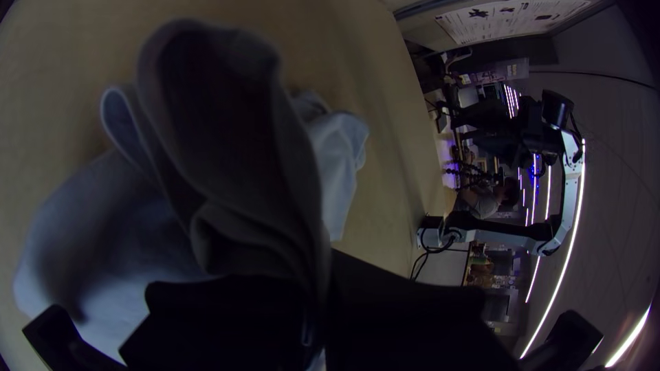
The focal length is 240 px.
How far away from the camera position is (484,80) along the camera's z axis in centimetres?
339.2

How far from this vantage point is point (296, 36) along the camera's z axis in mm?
308

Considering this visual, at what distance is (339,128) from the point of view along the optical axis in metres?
0.24

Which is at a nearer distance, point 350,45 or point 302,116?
point 302,116

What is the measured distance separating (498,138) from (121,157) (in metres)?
0.47

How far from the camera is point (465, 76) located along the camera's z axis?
347.9cm

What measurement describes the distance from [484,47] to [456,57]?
0.83 metres

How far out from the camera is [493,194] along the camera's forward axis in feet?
5.50

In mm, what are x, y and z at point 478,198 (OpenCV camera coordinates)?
(1395, 83, 1676)

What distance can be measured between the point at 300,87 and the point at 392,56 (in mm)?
391

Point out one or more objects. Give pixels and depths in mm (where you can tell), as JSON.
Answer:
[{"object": "wooden counter", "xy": [374, 186], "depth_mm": 425}, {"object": "grey t-shirt", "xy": [90, 227]}, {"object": "printed poster", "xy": [505, 21]}]

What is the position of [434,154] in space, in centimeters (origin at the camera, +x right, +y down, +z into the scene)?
(40.0, -11.2, 71.9)

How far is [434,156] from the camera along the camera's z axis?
28.02 inches

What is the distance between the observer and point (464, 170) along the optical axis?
4.589 ft

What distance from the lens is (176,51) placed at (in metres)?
0.17

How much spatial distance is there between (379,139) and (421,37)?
116.6 cm

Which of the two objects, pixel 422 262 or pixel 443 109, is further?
pixel 443 109

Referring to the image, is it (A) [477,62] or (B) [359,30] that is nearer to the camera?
(B) [359,30]
